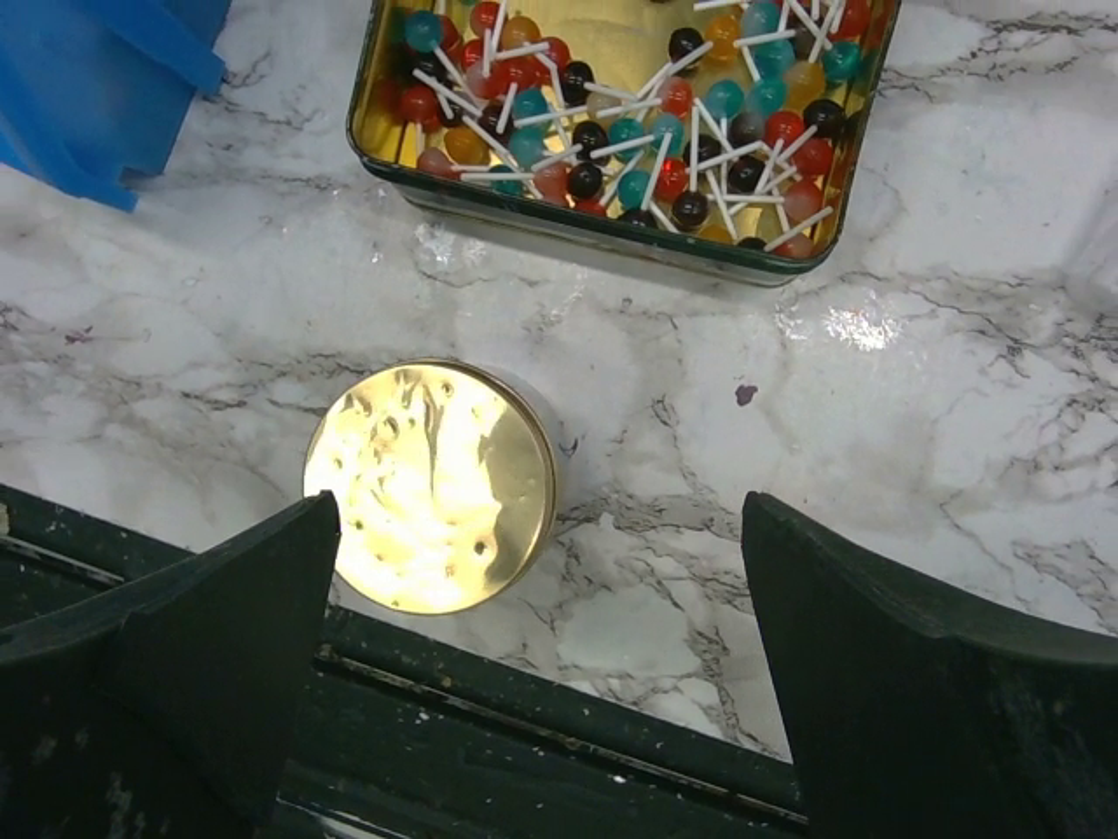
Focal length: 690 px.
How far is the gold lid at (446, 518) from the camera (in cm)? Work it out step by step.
Actual size ≈ 8.1 cm
Edge pixels: (386, 369), (481, 602)
Apparent size = sqrt((481 - 386)^2 + (602 - 369)^2) = 252 px
Distance = focal length * actual size / apparent size = 690 * 8.1 / 252 = 22.2 cm
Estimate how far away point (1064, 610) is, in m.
0.268
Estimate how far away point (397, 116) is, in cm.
26.8
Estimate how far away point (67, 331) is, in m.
0.302
